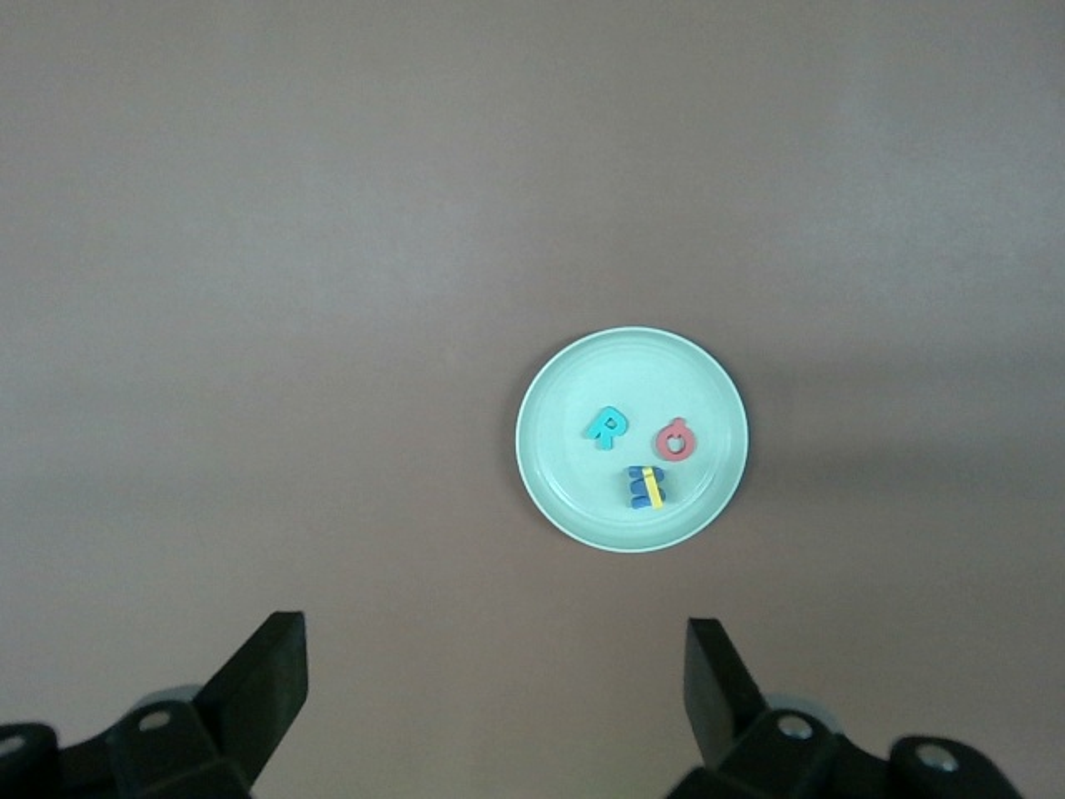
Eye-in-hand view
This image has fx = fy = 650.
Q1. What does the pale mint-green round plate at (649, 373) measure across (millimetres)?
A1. 199 millimetres

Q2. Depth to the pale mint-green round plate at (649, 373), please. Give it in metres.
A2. 0.567 metres

